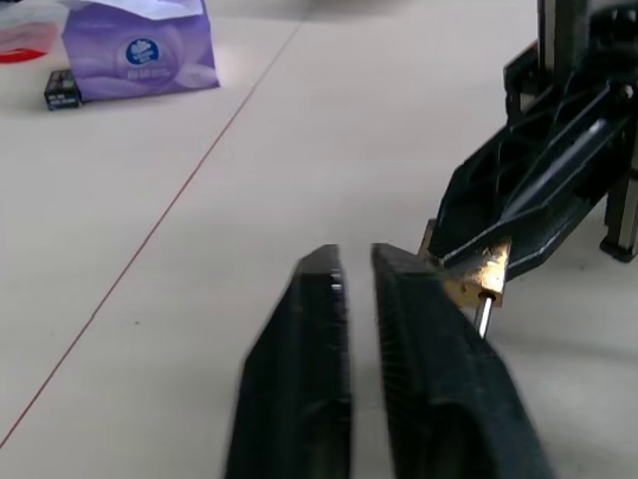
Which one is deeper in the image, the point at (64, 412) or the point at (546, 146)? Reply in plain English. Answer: The point at (64, 412) lies farther out.
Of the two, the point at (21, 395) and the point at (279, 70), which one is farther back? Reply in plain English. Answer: I think the point at (279, 70).
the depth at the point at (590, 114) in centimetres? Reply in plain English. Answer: About 12.7 cm from the camera.
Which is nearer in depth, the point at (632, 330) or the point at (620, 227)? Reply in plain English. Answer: It looks like the point at (620, 227) is nearer.
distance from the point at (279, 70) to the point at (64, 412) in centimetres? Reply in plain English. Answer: The distance is about 34.3 cm.
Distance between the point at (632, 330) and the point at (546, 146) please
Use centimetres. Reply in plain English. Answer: About 14.9 cm, straight-line.
